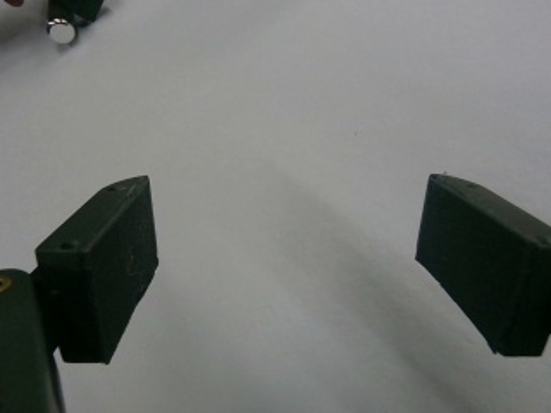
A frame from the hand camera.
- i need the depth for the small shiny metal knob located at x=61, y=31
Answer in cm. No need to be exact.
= 27
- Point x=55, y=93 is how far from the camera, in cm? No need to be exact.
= 26
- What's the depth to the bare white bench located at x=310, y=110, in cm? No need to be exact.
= 19
